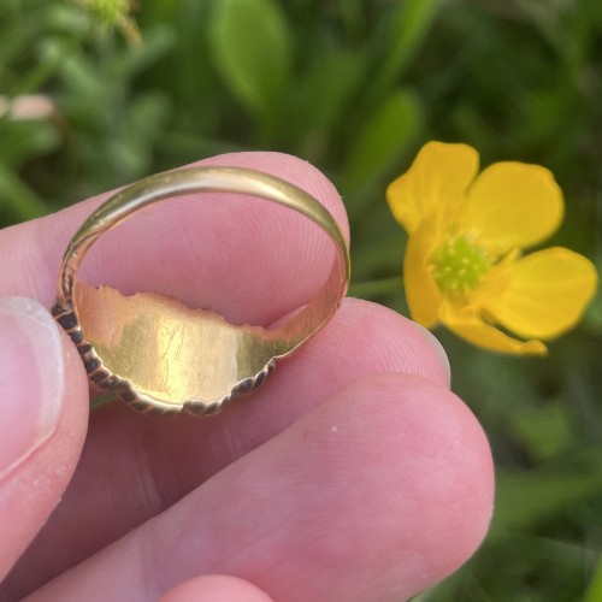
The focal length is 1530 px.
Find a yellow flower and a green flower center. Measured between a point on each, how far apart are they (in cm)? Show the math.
Yellow flower: at (488, 251), depth ≈ 14.1 cm
Green flower center: at (459, 265), depth ≈ 13.7 cm
Difference in the image plane ≈ 0.3 cm
Depth difference = 14.1 - 13.7 = 0.4 cm
Distance = √(difference in the image plane² + depth difference²) = √(0.3² + 0.4²) = 0.5 cm
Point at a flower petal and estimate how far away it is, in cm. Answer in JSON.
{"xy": [546, 293], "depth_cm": 13.9}
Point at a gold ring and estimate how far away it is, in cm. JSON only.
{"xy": [175, 331], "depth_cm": 12.4}
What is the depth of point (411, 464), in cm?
11.2
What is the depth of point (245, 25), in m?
0.16
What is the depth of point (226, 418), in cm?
12.7
